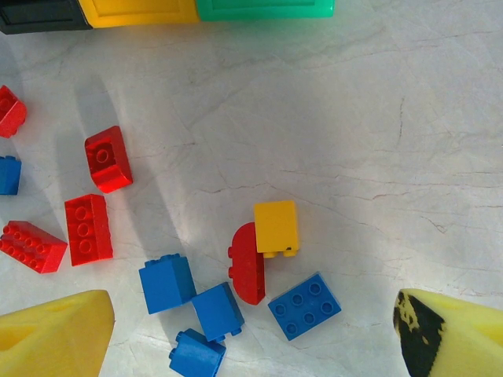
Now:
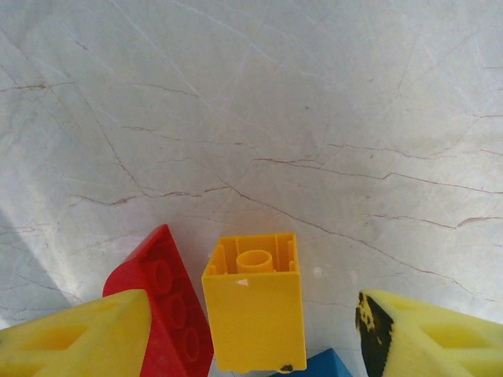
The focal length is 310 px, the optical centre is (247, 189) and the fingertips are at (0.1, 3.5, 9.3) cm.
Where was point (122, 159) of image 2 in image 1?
[221, 171]
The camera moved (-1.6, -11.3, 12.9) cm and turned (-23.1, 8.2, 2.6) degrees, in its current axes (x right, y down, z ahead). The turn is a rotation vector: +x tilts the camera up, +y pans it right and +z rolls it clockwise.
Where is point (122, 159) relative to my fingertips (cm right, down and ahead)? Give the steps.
In image 1: (221, 171)
Lens distortion: small
Corrected for the turn = (221, 171) rotated by (23.1, -8.2, -2.6) degrees = (165, 35)
Parallax in y = 35 - 159 = -124 px
Pixels from centre = 35 - 189 = -154 px
Depth = (focal length * move down - pixels from centre * move ahead) / parallax = (310 * (-11.3) - (-154) * 12.9) / (-124) = (-3503 - (-1986.6)) / (-124) = -1516.4 / (-124) = 12.2 cm
Right of the camera = (x - centre x) * depth / focal length = (122 - 247) * 12.2 / 310 = -4.9 cm
Down from the camera = (y - centre y) * depth / focal length = (159 - 189) * 12.2 / 310 = -1.2 cm
From the fingertips = (right, down, depth) - fingertips = (-4.9, -1.2, 12.2) - (0.1, 3.5, 9.3) = (-5.0, -4.7, 2.9) cm
Would the fingertips close on that exact spot? no
